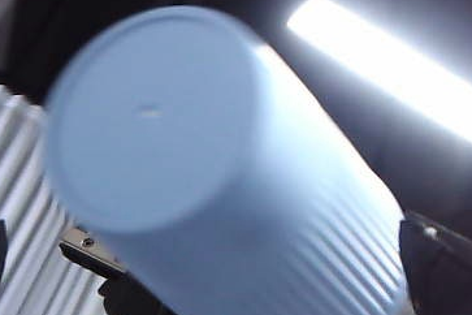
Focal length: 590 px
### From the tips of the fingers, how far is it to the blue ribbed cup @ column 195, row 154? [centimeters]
approx. 2.2 cm

